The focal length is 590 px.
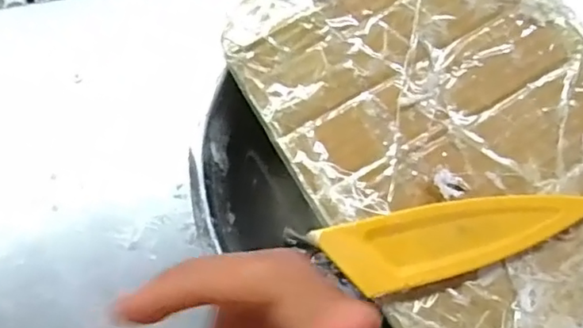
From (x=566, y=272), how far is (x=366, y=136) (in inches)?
4.27

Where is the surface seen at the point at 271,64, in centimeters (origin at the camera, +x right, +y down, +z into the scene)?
(-1.0, -4.9, 29.0)

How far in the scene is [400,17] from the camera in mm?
300

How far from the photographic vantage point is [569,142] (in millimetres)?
281

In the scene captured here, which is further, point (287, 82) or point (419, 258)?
point (287, 82)

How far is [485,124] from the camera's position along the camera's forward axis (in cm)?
28.6

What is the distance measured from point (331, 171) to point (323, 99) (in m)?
0.037

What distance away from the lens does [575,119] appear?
0.932 feet

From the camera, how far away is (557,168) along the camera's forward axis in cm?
27.7

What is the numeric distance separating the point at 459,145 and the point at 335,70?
0.230ft

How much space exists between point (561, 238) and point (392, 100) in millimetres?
101

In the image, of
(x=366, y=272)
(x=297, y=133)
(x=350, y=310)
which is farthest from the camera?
(x=297, y=133)

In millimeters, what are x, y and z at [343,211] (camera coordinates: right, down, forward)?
(24, 22, 270)

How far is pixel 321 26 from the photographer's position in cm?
29.6

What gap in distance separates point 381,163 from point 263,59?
3.03 inches

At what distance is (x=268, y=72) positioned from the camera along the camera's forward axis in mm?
289

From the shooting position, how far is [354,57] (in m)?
0.294

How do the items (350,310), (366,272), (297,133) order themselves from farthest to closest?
(297,133), (366,272), (350,310)

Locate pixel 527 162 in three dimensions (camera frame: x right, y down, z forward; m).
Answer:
(0.112, -0.001, 0.278)

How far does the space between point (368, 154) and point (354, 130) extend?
0.014 meters

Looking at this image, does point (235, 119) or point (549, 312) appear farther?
point (235, 119)

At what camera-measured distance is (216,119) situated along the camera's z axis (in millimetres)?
292

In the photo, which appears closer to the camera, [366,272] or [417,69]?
[366,272]
